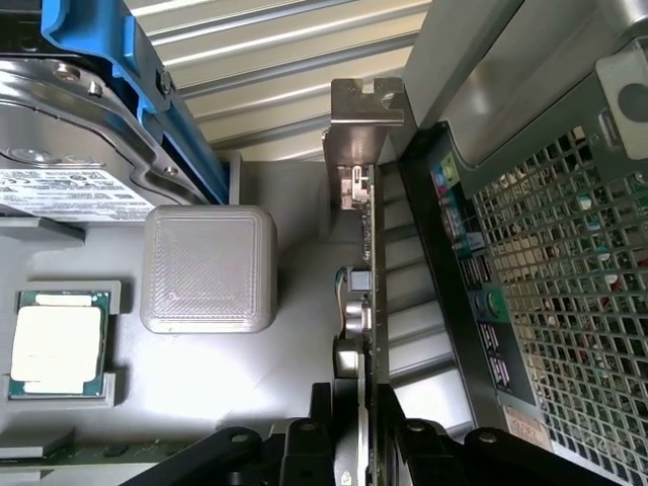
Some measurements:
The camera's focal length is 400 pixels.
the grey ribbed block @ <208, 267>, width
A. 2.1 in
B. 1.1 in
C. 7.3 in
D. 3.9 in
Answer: B
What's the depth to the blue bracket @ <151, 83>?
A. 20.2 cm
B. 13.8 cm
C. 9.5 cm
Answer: C
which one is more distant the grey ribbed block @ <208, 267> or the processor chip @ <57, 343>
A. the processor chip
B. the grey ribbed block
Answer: A
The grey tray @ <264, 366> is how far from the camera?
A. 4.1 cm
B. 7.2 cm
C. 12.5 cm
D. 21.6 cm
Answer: D
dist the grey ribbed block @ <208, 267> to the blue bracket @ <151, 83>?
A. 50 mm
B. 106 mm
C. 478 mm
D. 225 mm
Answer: A
